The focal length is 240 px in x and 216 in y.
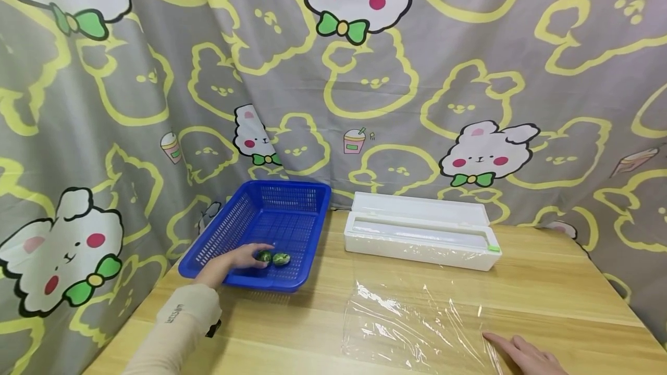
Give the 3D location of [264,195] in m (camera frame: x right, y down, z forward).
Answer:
(-0.213, 0.025, 0.745)

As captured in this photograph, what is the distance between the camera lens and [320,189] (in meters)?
0.70

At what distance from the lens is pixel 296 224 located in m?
0.71

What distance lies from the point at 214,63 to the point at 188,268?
489 millimetres

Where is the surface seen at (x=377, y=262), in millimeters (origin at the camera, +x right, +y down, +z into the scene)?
(107, 198, 584)

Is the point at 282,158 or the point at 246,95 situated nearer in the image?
the point at 246,95

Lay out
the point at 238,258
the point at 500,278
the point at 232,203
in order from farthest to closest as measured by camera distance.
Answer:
the point at 232,203 → the point at 500,278 → the point at 238,258

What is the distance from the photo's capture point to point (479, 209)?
612 mm

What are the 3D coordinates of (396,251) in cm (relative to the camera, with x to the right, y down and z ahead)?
(14.6, 16.3, 56.7)

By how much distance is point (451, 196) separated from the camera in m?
0.66

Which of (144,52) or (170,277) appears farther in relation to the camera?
(170,277)

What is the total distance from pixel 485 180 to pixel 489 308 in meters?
0.33

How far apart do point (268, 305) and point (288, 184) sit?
0.35m

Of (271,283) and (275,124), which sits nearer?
(271,283)

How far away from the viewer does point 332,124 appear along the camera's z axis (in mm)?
605

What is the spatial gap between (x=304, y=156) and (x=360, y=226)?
0.25m

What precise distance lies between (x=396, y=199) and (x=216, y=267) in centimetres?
45.0

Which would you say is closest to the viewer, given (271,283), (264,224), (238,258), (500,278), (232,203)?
(271,283)

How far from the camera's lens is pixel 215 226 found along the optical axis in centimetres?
58.3

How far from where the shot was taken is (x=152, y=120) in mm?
505

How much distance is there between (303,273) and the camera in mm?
462

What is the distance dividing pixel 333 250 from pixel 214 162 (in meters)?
0.45

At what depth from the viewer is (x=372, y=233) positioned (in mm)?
576
